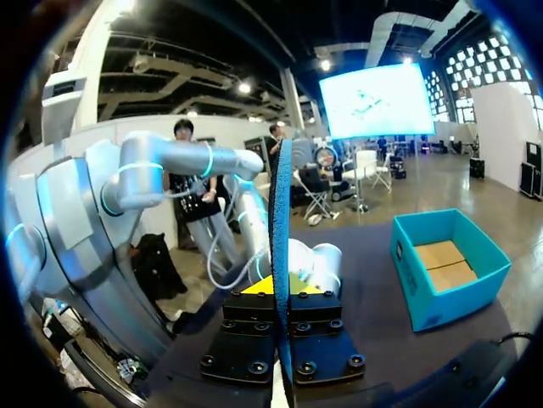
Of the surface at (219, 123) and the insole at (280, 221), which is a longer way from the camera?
The surface at (219, 123) is more distant.
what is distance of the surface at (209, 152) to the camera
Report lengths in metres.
0.47 m, roughly.
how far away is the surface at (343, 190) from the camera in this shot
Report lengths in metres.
3.38 m.
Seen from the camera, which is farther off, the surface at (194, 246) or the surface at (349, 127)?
The surface at (194, 246), I'd say.
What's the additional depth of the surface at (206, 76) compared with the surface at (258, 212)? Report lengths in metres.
Around 2.91 m deeper.
